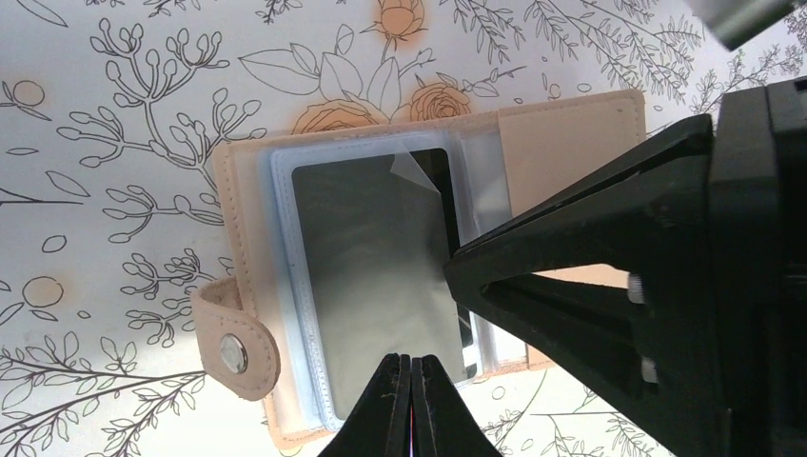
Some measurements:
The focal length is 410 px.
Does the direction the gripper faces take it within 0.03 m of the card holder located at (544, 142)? no
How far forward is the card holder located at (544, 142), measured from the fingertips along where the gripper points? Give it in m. 0.083 m along the approach axis.
